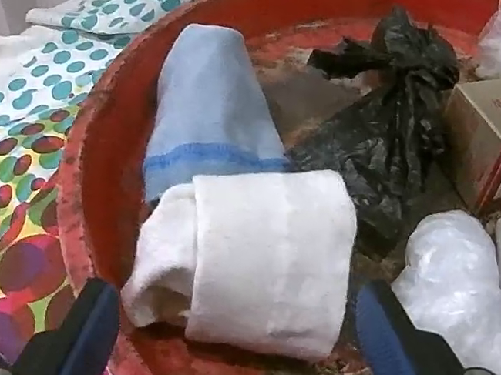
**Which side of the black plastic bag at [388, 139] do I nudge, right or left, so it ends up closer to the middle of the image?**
right

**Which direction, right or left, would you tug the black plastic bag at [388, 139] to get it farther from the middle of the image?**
right

